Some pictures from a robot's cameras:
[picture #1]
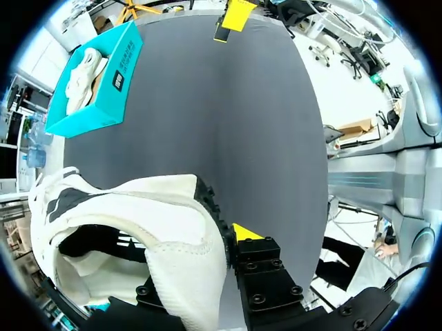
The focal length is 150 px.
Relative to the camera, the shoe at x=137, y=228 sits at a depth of 5.4 cm.
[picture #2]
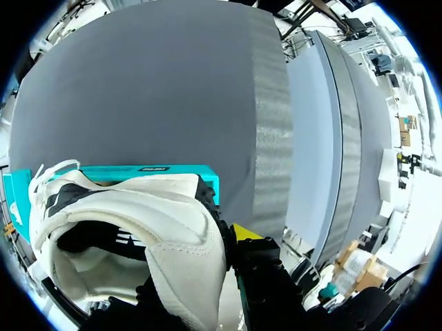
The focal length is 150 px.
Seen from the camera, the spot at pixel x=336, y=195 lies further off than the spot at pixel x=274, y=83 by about 13.7 cm.
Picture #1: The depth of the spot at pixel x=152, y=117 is 35.8 cm.
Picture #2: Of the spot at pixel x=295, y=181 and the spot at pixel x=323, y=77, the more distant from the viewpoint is the spot at pixel x=295, y=181.
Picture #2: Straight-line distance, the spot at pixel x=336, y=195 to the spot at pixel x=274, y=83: 52.5 cm.
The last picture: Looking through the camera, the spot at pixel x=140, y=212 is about 6.4 cm away.
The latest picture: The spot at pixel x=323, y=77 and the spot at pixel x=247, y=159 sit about 61.0 cm from each other.
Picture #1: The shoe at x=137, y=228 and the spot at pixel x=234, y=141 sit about 34.8 cm from each other.
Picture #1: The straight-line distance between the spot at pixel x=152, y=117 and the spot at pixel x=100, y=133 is 19.7 cm.
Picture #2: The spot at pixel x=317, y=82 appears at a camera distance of 51.1 cm.
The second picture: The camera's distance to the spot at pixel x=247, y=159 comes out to 35.5 cm.
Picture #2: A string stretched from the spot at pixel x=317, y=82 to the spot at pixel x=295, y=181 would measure 57.4 cm.
